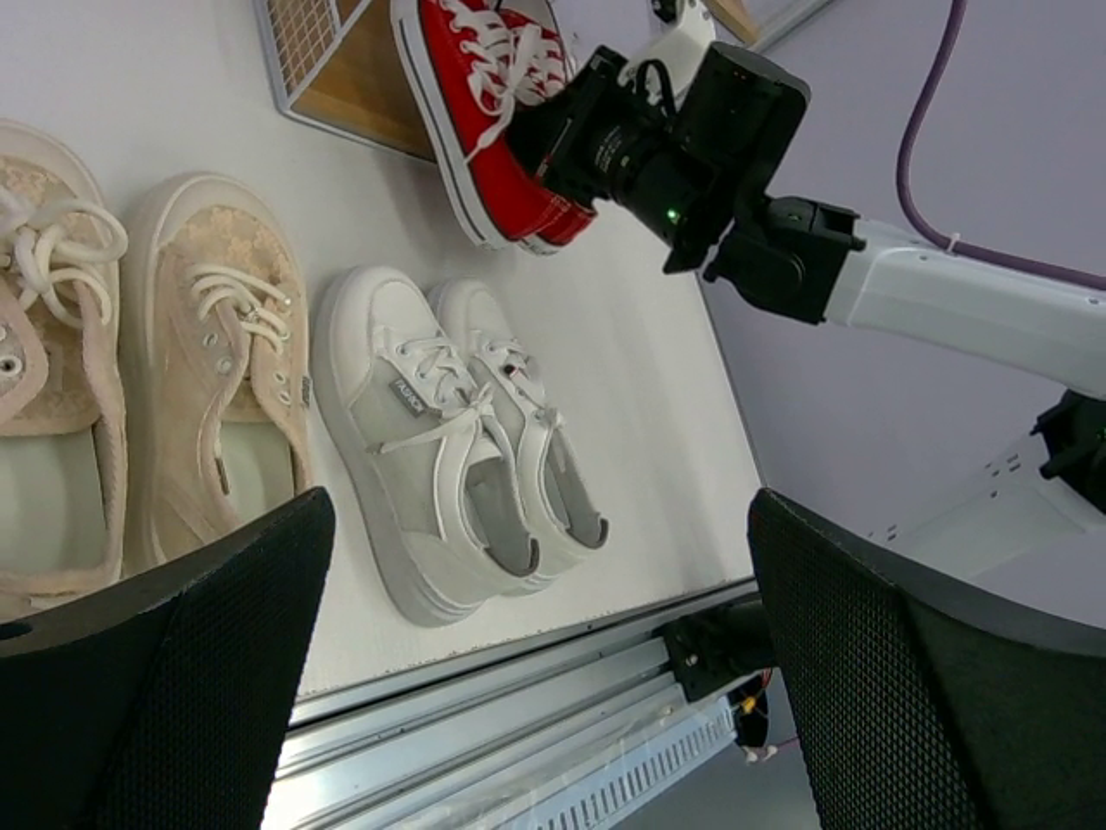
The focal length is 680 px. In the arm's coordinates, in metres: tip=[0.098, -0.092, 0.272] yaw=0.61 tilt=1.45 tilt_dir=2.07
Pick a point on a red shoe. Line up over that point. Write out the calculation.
Red shoe: pixel (467, 64)
Where the gripper would land: (137, 664)
Error right in the image ~ 0.067 m
Error up in the image ~ 0.405 m
Image right, in the arm's axes = (cos(yaw), sin(yaw)) = (cos(0.61), sin(0.61)) = (0.820, 0.573)
Image up, in the arm's axes = (-sin(yaw), cos(yaw)) = (-0.573, 0.820)
Move = error right * image right + error up * image up = 0.067 * (0.820, 0.573) + 0.405 * (-0.573, 0.820) = (-0.177, 0.370) m
Target = tip + move = (0.098, -0.092) + (-0.177, 0.370) = (-0.079, 0.278) m
Length of the move = sqrt((-0.177)**2 + 0.370**2) = 0.410 m
Lined up to begin with (within 0.02 m)? 0.410 >= 0.02, so no
